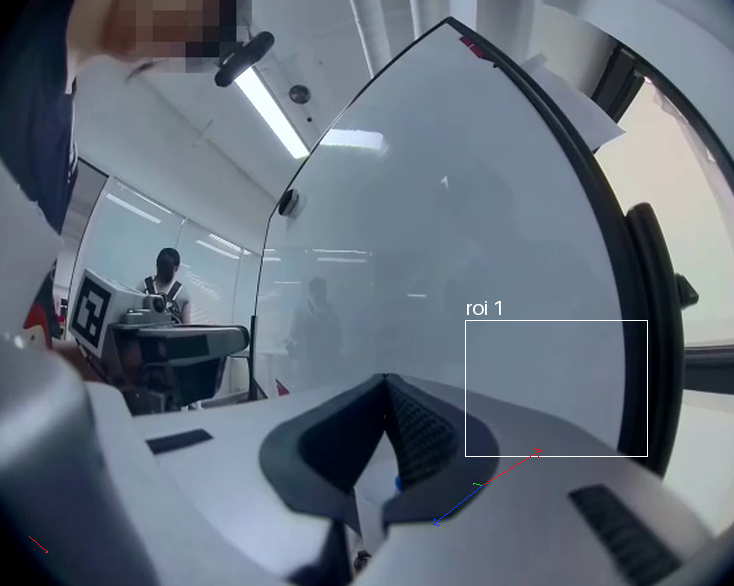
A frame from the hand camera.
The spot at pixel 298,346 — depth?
approximately 44.5cm
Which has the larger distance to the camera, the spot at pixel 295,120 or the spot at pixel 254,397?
the spot at pixel 295,120
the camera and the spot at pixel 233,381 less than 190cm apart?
no
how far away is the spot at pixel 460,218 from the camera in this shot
approximately 16.6cm
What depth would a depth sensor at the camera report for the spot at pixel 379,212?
approximately 26.4cm
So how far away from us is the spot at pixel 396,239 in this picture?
approximately 23.2cm
